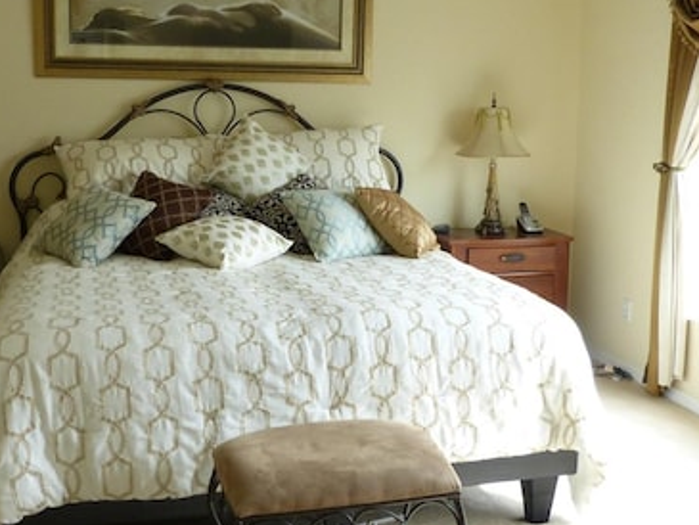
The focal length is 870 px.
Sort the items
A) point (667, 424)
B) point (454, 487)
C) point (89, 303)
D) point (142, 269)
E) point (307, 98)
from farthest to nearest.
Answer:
point (307, 98) → point (667, 424) → point (142, 269) → point (89, 303) → point (454, 487)

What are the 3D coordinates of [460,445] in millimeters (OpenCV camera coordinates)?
(334, 548, 2647)

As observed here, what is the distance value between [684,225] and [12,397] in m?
2.90

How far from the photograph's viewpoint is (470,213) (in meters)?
4.75

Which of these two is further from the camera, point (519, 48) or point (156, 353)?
point (519, 48)

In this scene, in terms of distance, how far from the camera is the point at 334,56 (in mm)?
4418

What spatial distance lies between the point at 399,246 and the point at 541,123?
5.43 feet

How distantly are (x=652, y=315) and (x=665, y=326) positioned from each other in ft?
0.30

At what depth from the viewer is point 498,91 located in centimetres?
468

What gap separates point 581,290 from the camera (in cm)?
484

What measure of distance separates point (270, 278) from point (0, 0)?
210 centimetres

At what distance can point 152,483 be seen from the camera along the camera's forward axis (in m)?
2.41

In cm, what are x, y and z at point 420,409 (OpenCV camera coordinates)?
(21, 43, 261)

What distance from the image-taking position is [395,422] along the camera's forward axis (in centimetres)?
240

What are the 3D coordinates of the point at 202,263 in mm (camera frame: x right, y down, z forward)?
(-550, 2, 3240)

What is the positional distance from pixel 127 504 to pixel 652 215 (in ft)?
9.23

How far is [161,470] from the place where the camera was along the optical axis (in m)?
2.41

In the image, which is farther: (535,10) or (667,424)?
(535,10)

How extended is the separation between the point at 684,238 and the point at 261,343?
2.25m

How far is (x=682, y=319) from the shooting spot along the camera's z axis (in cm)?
391

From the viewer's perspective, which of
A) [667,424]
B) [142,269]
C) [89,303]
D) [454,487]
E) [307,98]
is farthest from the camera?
[307,98]

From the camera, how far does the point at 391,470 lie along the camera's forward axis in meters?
2.11
